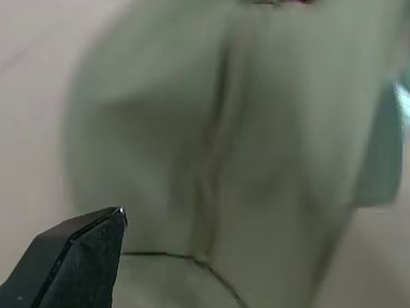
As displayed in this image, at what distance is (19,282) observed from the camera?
0.219ft

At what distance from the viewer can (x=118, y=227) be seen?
98 mm

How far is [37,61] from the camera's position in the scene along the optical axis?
34.6 cm

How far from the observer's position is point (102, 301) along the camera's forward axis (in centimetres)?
8.3

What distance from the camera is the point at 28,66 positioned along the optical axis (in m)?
0.342

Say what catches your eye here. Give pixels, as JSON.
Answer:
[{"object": "pouch", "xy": [247, 173]}]
